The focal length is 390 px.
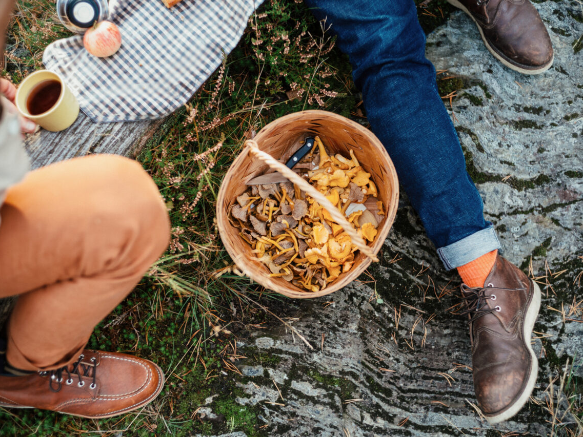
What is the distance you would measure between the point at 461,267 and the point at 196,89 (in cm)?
193

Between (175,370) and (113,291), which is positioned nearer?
(113,291)

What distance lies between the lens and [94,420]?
2247mm

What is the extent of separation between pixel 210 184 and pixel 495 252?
175cm

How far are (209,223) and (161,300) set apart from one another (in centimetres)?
57

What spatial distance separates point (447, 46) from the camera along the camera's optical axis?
2.67 metres

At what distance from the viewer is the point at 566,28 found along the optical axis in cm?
272

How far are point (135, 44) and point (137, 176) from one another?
122cm

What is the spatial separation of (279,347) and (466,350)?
1.19 metres

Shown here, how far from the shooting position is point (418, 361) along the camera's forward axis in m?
2.44

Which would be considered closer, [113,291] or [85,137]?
[113,291]

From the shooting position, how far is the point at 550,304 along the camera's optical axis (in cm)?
252

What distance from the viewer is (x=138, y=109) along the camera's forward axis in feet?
7.49

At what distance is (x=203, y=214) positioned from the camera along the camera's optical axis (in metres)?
2.47

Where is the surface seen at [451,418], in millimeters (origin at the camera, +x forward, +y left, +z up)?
(2377, -973, -1218)

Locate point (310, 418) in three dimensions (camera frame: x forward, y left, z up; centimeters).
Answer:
(230, -11, -119)

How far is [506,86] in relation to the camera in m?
2.64

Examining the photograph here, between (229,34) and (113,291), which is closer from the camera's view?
(113,291)

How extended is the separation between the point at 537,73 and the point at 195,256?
2495mm

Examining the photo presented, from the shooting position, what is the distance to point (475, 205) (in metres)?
2.22

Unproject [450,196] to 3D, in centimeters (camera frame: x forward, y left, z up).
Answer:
(220, -90, 12)
